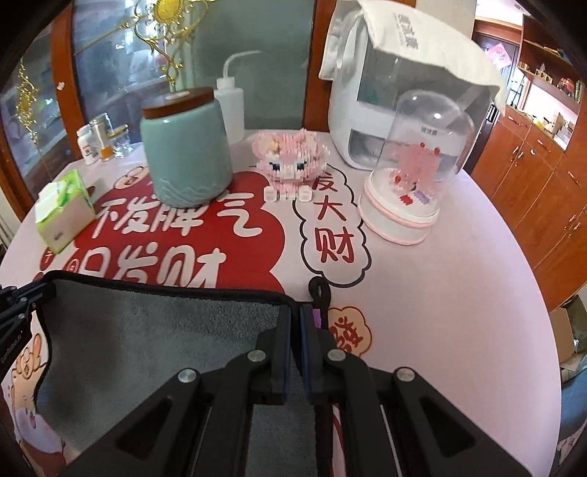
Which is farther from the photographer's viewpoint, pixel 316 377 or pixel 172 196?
pixel 172 196

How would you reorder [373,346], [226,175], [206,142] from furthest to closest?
[226,175] → [206,142] → [373,346]

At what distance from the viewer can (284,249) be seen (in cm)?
23.5

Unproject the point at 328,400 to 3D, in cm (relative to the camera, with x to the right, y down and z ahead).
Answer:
(1.2, 5.2, 6.6)

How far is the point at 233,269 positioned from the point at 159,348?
106 millimetres

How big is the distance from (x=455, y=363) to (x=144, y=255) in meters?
0.355

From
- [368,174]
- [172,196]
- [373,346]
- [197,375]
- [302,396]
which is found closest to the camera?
[197,375]

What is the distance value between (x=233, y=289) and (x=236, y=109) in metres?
0.317

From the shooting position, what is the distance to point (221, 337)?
0.167m

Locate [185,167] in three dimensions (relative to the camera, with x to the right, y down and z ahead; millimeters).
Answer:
(-121, -94, 215)

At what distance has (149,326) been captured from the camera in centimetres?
16.3

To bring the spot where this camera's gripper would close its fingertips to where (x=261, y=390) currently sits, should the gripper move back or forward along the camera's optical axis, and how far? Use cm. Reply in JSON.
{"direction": "back", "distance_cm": 6.4}

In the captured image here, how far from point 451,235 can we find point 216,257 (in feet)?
1.040

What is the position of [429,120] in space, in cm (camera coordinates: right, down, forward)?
(13.0, -12.7, 16.1)

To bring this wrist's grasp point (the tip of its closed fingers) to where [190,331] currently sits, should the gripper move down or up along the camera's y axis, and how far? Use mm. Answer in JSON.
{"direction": "down", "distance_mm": 30}

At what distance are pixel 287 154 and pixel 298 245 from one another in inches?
4.08

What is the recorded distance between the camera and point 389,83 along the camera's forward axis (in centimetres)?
21.7

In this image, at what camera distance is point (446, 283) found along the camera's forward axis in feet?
0.723

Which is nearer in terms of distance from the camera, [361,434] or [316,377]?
[361,434]

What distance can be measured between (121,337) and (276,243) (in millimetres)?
188

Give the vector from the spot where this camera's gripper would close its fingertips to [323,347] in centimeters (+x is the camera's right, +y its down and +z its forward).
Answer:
(1.1, 0.2, -4.4)

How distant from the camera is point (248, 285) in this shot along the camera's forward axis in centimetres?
20.6

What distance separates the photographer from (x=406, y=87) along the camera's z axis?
0.219 metres

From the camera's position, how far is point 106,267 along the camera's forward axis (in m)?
0.200

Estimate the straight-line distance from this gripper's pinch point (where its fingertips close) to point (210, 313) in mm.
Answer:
90

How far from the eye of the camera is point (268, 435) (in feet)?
0.390
